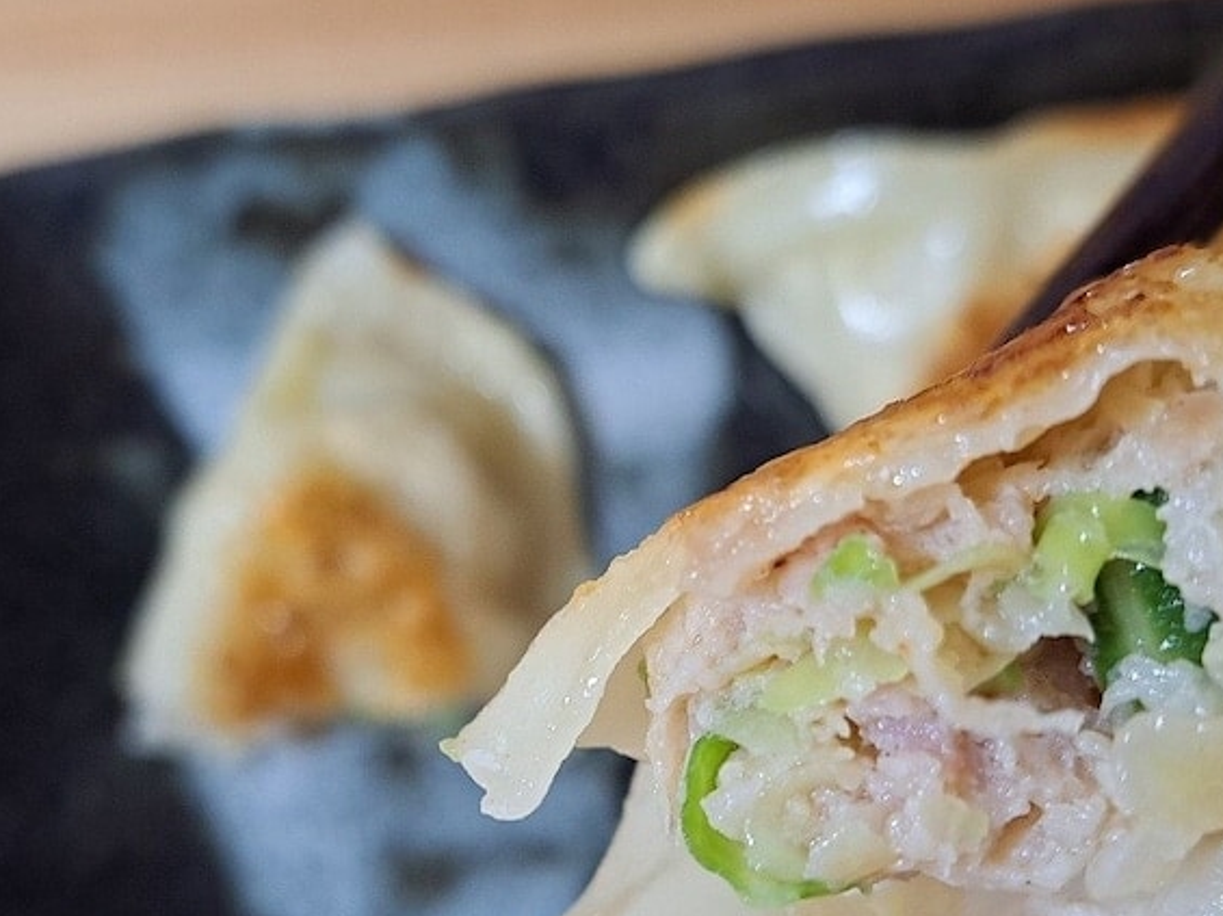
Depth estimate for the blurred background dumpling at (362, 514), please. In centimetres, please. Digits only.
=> 19.9
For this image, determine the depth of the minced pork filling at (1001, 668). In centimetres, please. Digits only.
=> 12.2
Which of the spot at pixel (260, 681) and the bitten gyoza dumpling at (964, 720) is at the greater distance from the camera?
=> spot at pixel (260, 681)
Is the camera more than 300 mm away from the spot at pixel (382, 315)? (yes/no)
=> no
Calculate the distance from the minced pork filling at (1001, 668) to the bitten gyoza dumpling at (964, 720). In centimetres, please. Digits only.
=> 0.3
